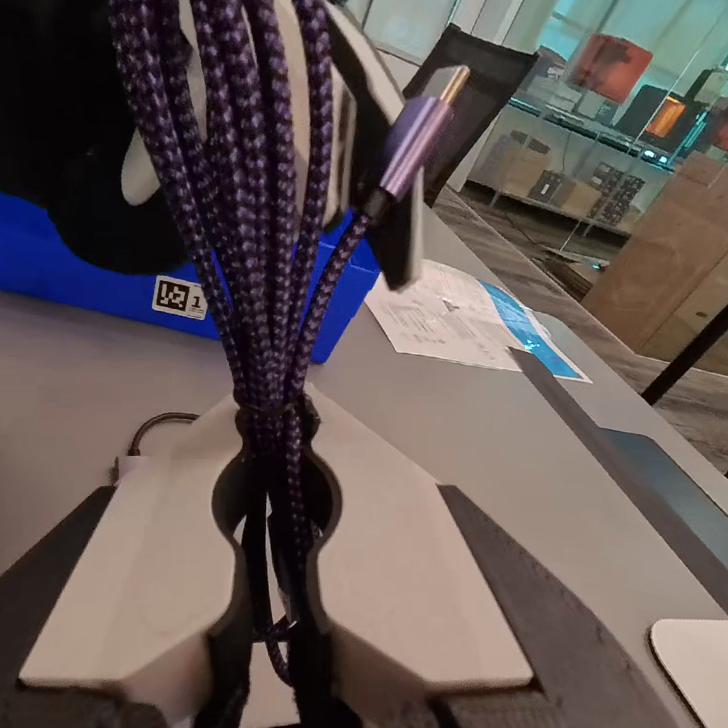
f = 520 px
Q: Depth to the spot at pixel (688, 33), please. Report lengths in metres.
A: 5.420
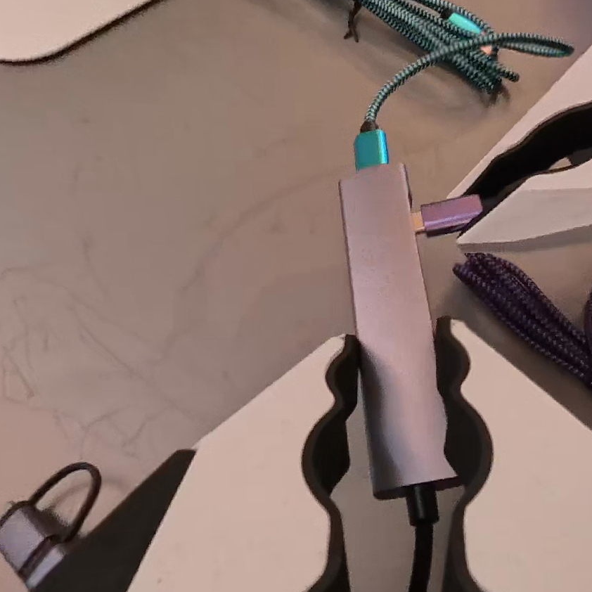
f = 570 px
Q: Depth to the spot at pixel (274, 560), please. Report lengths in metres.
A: 0.071
